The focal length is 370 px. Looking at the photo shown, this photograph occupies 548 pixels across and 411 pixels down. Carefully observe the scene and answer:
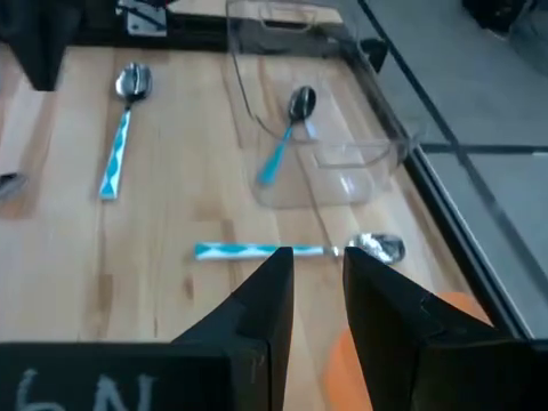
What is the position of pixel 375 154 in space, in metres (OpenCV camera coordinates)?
(0.096, -0.048, 0.347)

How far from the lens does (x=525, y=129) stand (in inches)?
84.03

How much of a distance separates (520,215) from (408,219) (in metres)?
1.621

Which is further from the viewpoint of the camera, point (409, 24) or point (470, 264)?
point (409, 24)

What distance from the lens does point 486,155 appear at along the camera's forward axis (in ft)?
6.284

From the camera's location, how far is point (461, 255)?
0.381 meters

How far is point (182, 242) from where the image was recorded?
13.74 inches

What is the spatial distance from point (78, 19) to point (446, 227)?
385mm

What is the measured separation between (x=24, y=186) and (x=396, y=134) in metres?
0.424

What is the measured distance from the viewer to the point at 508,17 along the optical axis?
9.337 feet

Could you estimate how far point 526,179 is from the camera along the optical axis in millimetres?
1846

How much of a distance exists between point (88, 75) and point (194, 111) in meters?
0.142

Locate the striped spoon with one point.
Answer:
[293,250]

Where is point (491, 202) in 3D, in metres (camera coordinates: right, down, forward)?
(1.031, -0.013, 1.702)

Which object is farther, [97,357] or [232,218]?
[232,218]

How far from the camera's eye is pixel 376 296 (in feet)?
0.266

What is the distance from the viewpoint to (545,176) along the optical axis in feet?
6.208

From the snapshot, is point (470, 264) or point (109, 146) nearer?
point (470, 264)
